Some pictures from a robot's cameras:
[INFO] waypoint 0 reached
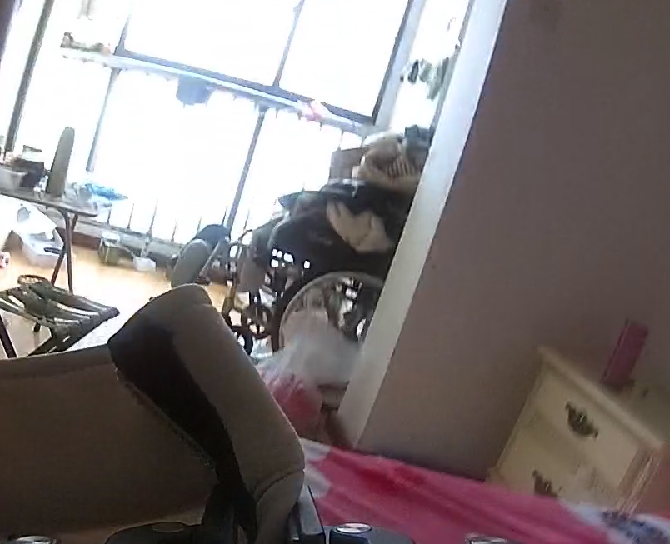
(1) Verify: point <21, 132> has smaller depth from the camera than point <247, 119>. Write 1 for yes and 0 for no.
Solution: 1
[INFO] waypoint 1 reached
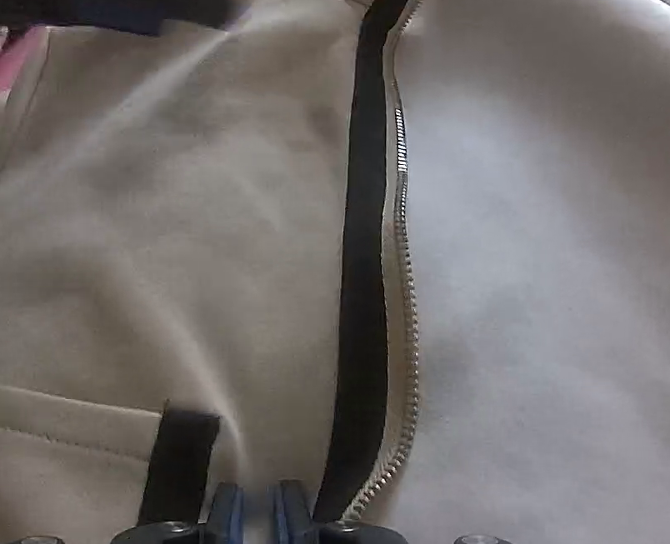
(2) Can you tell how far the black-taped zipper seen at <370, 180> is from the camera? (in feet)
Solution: 0.7 feet
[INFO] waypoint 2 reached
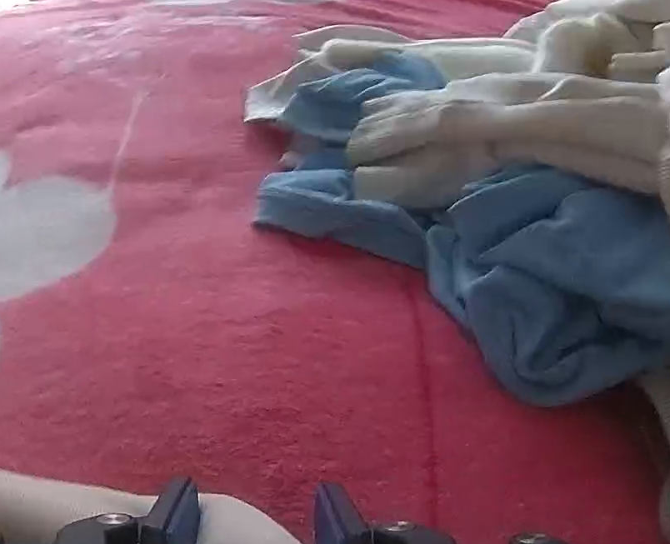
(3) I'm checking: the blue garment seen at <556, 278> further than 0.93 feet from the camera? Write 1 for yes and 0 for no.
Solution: 0
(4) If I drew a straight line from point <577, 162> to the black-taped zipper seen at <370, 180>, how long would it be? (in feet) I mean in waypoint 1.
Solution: 0.2 feet
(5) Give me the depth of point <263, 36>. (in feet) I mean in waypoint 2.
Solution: 1.5 feet
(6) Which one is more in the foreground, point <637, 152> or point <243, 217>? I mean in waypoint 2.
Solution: point <637, 152>
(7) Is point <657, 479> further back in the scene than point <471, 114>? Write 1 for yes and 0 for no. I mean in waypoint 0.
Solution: 0
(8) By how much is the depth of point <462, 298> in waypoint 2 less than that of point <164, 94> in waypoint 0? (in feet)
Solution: 9.0 feet
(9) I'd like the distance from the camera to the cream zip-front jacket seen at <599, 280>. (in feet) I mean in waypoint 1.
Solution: 0.6 feet
